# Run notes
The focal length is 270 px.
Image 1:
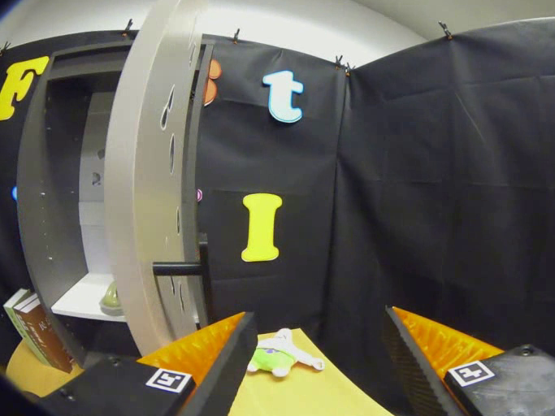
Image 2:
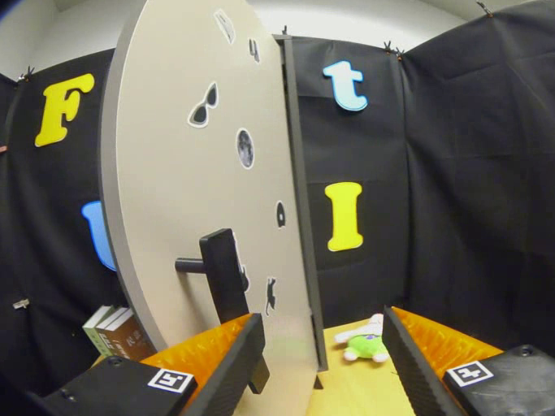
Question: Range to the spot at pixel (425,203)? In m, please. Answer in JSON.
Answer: {"result_m": 1.067}

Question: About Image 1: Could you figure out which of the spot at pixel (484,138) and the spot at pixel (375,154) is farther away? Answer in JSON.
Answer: {"result": "spot at pixel (375,154)"}

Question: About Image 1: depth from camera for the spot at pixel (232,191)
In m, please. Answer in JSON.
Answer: {"result_m": 1.057}

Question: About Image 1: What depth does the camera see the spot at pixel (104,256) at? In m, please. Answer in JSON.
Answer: {"result_m": 0.661}

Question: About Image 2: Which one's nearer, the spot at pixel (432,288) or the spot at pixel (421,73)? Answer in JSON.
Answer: {"result": "spot at pixel (421,73)"}

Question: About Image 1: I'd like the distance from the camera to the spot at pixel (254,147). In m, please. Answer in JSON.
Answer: {"result_m": 1.067}

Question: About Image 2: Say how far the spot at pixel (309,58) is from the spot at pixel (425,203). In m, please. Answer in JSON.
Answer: {"result_m": 0.915}

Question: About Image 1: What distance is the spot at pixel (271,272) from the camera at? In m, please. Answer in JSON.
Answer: {"result_m": 1.150}

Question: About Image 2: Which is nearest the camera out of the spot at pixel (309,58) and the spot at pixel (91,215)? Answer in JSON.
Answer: {"result": "spot at pixel (91,215)"}

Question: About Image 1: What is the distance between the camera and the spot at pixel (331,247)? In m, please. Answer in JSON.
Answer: {"result_m": 1.246}

